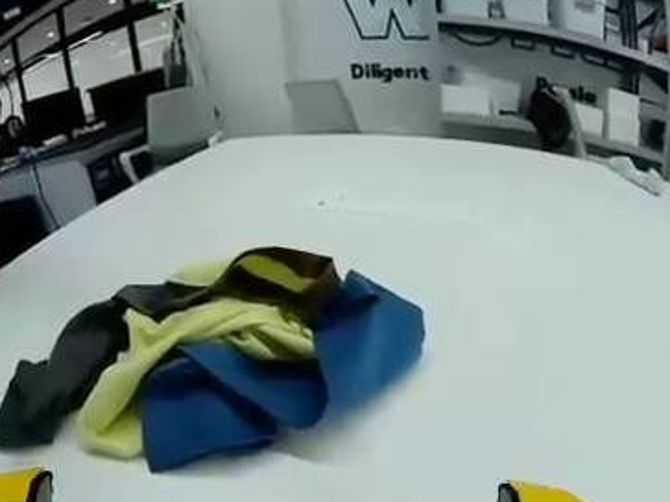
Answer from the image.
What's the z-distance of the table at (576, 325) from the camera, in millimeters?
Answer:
approx. 309 mm
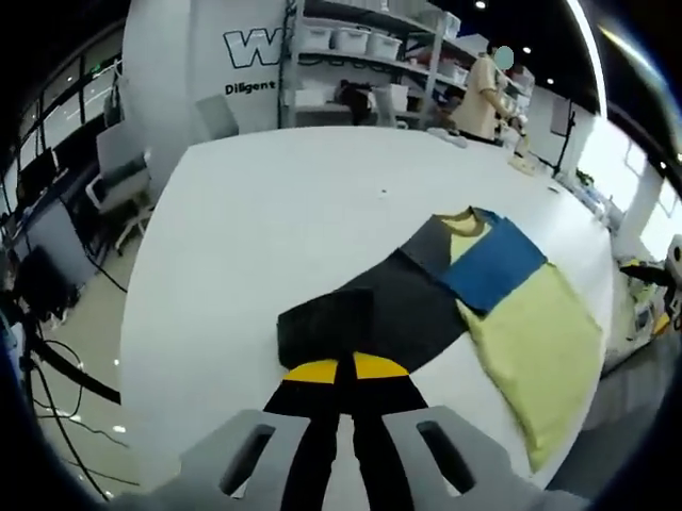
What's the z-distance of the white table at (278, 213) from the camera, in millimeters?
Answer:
approx. 360 mm
